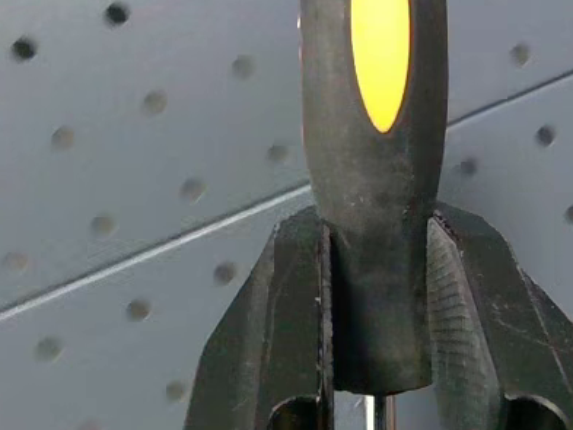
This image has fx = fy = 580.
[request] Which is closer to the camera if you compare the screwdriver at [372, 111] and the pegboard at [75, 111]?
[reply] That would be the screwdriver.
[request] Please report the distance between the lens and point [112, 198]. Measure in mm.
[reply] Estimated at 149 mm.
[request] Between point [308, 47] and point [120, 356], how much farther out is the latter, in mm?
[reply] Depth difference is 67 mm.
